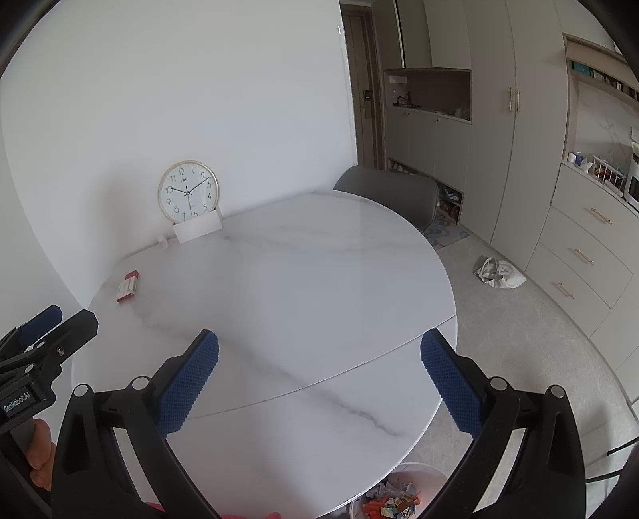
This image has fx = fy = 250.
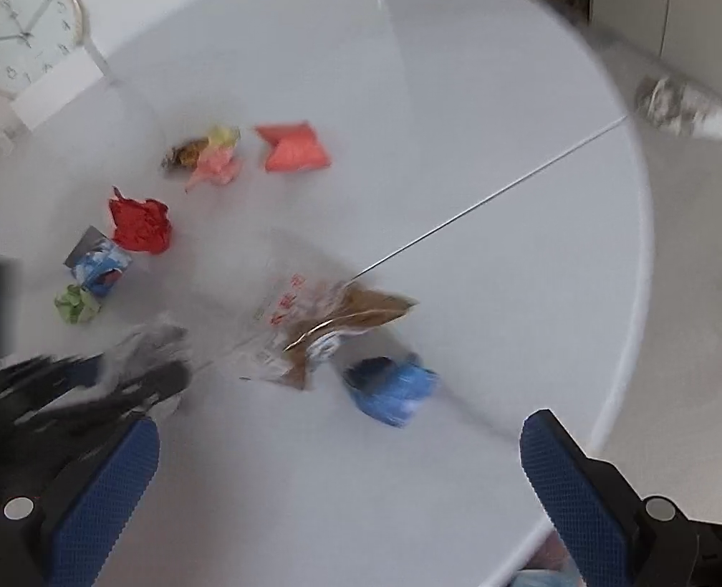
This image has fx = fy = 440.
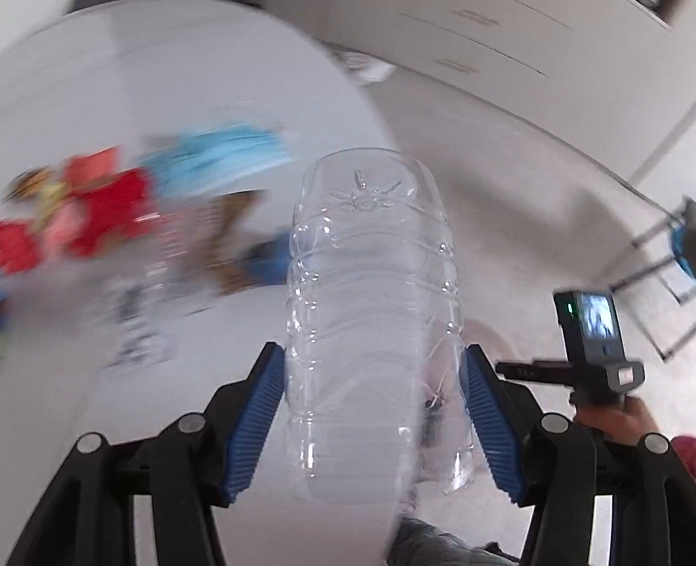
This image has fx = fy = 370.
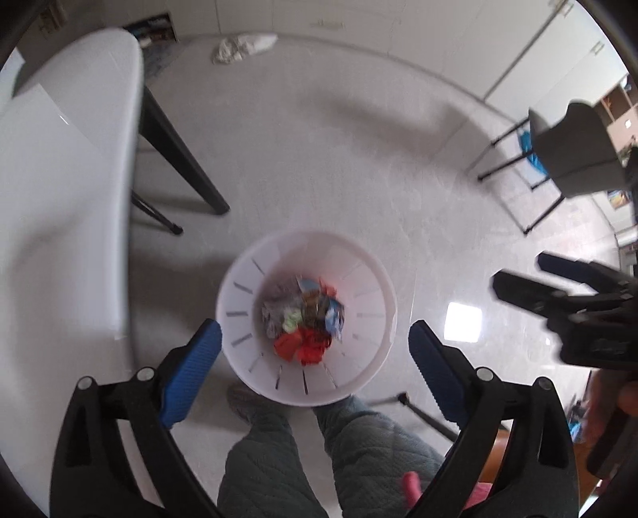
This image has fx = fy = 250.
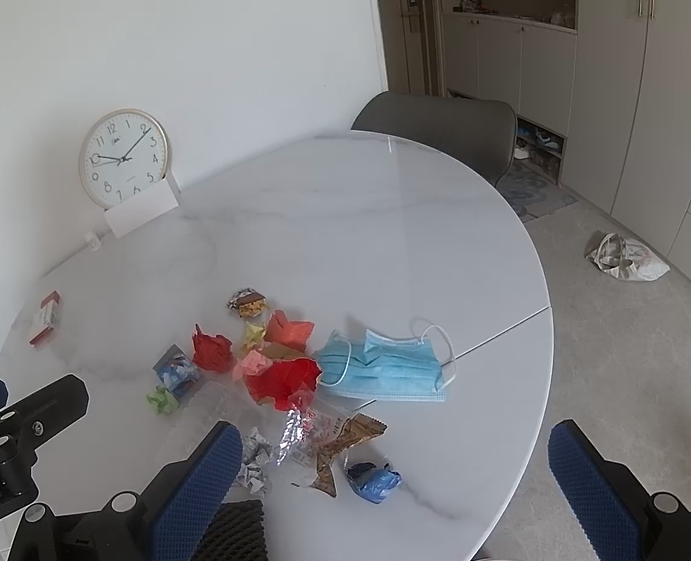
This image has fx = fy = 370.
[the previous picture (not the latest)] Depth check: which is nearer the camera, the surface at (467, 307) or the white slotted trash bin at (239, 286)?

white slotted trash bin at (239, 286)

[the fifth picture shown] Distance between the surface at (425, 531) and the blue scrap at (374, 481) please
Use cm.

7.2

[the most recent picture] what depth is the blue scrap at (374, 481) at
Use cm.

29.7

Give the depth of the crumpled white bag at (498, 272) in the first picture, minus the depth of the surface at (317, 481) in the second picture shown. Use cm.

116.6

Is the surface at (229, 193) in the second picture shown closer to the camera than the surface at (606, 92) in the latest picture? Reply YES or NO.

YES

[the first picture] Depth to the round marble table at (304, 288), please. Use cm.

61.6

